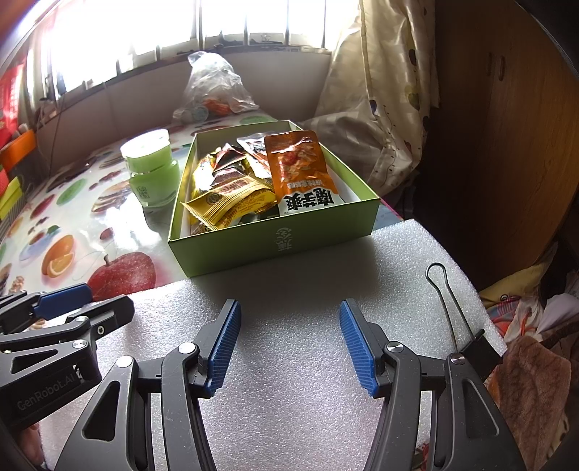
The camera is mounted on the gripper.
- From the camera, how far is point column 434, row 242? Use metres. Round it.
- Looks like 0.16 m.
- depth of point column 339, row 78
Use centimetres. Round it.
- Close to 57 cm.
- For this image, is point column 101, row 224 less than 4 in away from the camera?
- No.
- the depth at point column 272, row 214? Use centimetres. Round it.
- Approximately 19 cm.
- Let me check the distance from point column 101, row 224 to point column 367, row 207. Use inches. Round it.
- The distance is about 11 in.
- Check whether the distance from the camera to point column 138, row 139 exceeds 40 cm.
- No.
